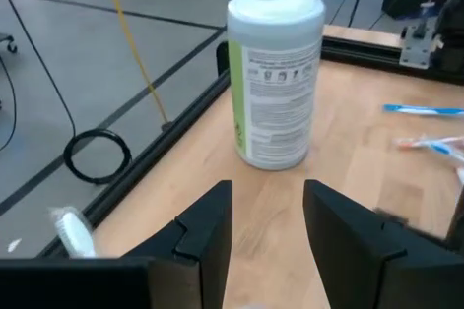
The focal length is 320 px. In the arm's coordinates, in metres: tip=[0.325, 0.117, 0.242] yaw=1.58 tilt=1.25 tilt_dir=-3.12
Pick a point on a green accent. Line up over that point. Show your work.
Green accent: pixel (235, 56)
Spot straight below the gripper: below the picture
Gap right in the picture ≈ -0.015 m
Gap up in the picture ≈ 0.256 m
Picture right, in the arm's axes = (cos(yaw), sin(yaw)) = (cos(1.58), sin(1.58)) = (-0.009, 1.000)
Picture up, in the arm's axes = (-sin(yaw), cos(yaw)) = (-1.000, -0.009)
Move = gap right · picture right + gap up · picture up = -0.015 · (-0.009, 1.000) + 0.256 · (-1.000, -0.009) = (-0.256, -0.017) m
Target = tip + move = (0.325, 0.117) + (-0.256, -0.017) = (0.069, 0.100) m
Distance to move = √((-0.256)² + (-0.017)²) = 0.257 m
Lined up to begin with (within 0.02 m)? 0.257 ≥ 0.02, so no
